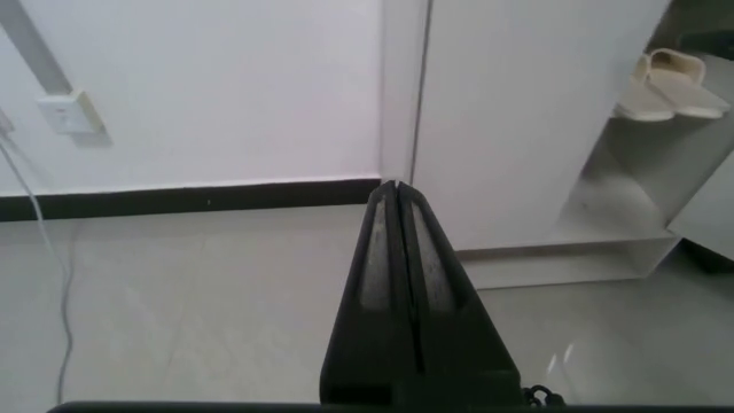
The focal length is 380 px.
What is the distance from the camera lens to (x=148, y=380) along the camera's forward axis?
0.557 metres

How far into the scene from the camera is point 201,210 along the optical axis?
757 mm

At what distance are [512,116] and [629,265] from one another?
481 millimetres

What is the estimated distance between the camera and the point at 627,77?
382 mm

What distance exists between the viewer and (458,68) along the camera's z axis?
356mm

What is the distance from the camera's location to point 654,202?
61.1 centimetres

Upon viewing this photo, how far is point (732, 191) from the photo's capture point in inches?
19.48

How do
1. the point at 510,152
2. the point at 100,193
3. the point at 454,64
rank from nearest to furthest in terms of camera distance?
the point at 454,64 → the point at 510,152 → the point at 100,193

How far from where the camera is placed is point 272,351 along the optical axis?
585 mm

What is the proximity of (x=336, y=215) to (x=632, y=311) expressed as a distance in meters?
0.556

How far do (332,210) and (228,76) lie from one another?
313 millimetres

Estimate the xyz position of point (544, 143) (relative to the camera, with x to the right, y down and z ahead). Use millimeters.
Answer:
(207, -75, 432)

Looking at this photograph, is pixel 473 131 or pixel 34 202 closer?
pixel 473 131

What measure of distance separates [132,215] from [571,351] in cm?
83.6

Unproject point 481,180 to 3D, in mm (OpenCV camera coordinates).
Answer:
(143, -35, 463)

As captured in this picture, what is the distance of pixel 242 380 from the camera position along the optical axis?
1.826 feet

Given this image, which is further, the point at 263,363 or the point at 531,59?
the point at 263,363

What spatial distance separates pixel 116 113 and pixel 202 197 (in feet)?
0.668

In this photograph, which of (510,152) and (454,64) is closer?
(454,64)

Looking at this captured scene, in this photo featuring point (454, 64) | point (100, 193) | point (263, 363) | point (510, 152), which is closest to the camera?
point (454, 64)

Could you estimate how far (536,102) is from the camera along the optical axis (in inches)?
15.43

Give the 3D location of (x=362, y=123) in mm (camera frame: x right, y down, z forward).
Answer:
(-3, -153, 673)

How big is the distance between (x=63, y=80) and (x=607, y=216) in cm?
87.8
